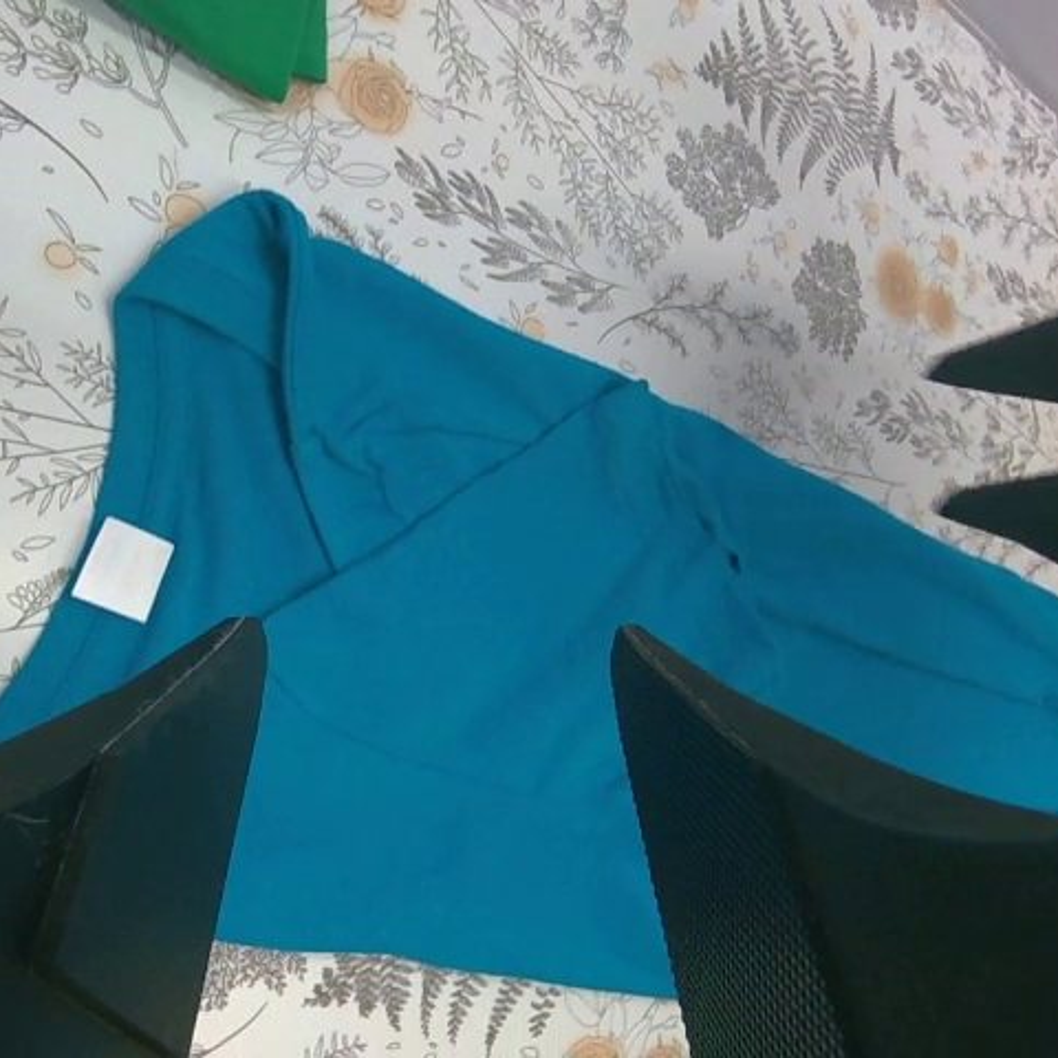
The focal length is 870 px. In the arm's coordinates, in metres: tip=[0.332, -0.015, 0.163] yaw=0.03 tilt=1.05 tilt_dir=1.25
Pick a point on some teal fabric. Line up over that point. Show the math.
Teal fabric: pixel (444, 501)
Spot straight below the gripper: (199, 622)
Gap right in the image ≈ 0.087 m
Gap up in the image ≈ 0.043 m
Image right, in the arm's axes = (cos(yaw), sin(yaw)) = (cos(0.03), sin(0.03)) = (1.000, 0.030)
Image up, in the arm's axes = (-sin(yaw), cos(yaw)) = (-0.030, 1.000)
Move = gap right · image right + gap up · image up = 0.087 · (1.000, 0.030) + 0.043 · (-0.030, 1.000) = (0.086, 0.046) m
New position = tip + move = (0.332, -0.015) + (0.086, 0.046) = (0.418, 0.031) m
Length of the move = √(0.086² + 0.046²) = 0.098 m
Lined up before the move (within 0.02 m)? 0.098 ≥ 0.02, so no
